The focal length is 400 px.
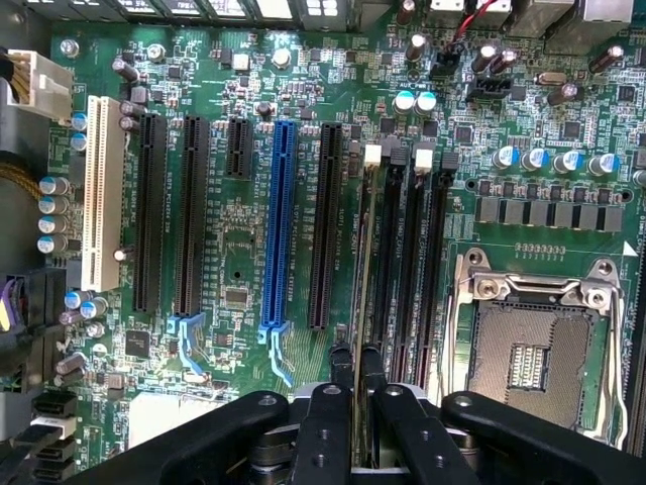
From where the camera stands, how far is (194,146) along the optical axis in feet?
0.572

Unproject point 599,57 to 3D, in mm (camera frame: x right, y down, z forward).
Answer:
(115, -79, 163)

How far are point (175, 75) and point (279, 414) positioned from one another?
157mm

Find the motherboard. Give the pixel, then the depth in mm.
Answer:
(243, 254), 185 mm

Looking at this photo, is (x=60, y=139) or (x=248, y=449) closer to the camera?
(x=248, y=449)

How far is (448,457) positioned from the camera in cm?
7.7

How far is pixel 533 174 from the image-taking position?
17.3 centimetres

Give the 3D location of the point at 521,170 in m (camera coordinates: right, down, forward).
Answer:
(0.088, -0.034, 0.174)

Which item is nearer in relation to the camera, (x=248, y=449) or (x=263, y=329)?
(x=248, y=449)

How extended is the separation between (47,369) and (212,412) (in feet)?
0.447

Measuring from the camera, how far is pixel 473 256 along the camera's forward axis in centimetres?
17.7

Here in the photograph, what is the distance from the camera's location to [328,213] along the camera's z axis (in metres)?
0.176

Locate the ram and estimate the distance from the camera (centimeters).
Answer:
[358, 293], 18.1 centimeters

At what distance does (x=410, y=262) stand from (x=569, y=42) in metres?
0.111

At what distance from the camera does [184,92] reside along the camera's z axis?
0.182m

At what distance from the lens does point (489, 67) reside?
0.171 metres

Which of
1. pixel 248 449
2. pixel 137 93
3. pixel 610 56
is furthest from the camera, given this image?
pixel 137 93

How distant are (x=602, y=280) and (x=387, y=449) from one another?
0.137 m

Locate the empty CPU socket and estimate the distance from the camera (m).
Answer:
(530, 354), 0.176 m

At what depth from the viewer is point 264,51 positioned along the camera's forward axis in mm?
179
